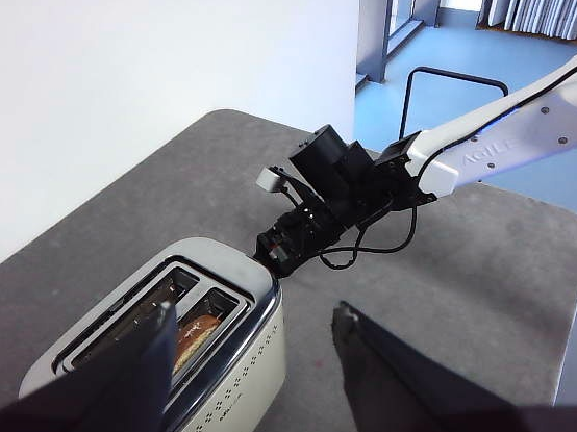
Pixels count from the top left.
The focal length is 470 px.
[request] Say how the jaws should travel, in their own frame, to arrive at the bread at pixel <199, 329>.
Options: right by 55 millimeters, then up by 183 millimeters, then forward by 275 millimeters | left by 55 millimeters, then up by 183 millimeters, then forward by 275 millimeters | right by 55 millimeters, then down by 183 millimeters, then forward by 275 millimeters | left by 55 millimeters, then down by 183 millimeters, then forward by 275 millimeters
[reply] left by 55 millimeters, then down by 183 millimeters, then forward by 275 millimeters
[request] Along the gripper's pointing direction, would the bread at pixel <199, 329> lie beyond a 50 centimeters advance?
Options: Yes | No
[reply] No
